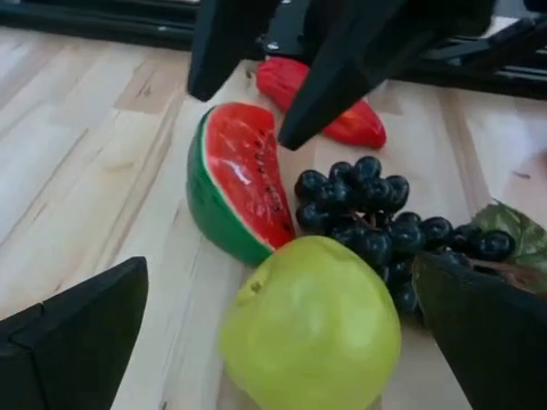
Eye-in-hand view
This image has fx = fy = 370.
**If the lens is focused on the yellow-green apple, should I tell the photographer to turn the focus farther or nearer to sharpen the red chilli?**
Farther.

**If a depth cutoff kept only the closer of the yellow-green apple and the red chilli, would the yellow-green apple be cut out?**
No.

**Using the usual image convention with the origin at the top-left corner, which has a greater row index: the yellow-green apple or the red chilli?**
The yellow-green apple.

